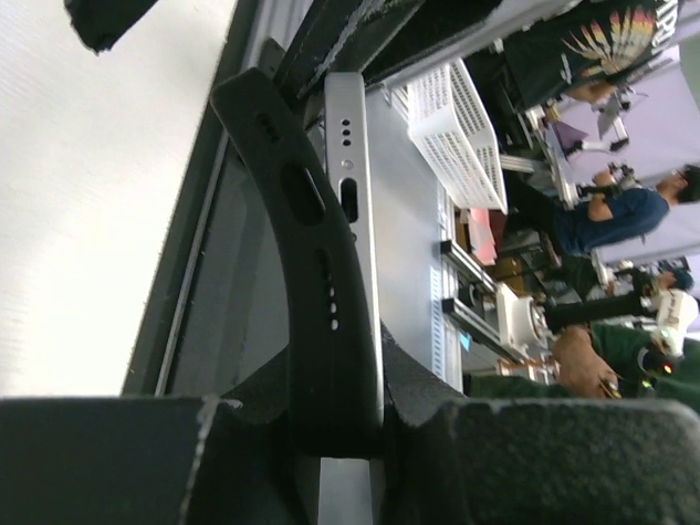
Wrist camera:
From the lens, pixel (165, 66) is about 41.2 cm away.
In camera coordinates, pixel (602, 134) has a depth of 261.3 cm.
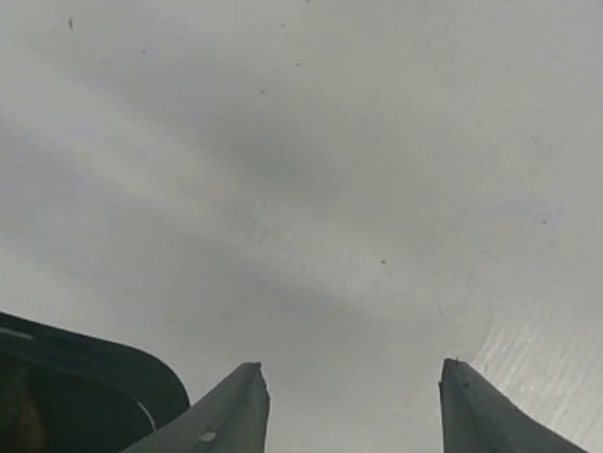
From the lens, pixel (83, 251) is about 43.7 cm away.
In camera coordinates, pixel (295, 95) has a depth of 42.3 cm.
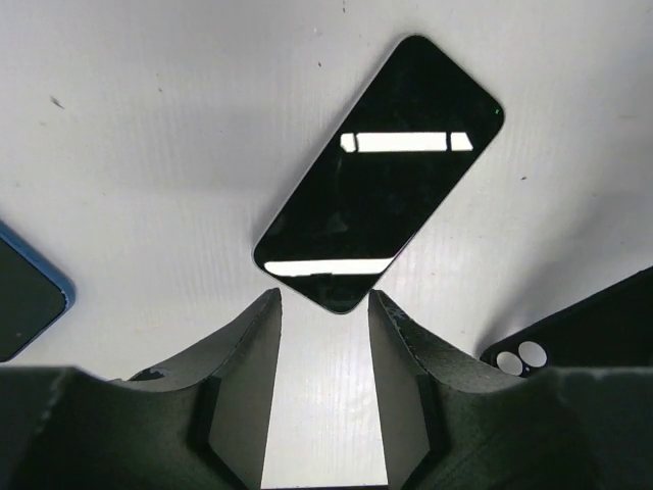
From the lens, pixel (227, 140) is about 20.6 cm away.
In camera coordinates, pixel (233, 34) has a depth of 18.8 cm.
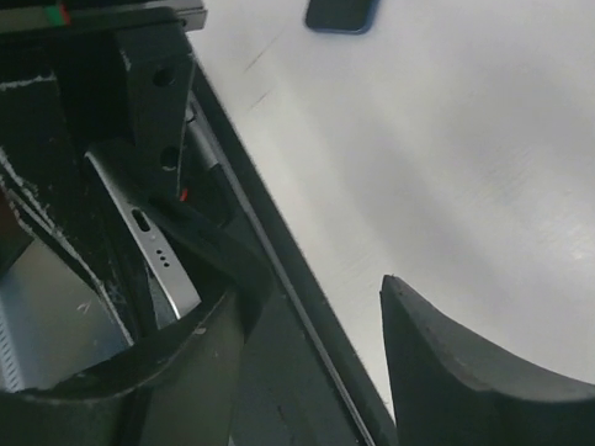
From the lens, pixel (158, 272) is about 13.4 cm away.
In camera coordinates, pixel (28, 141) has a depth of 13.7 cm.
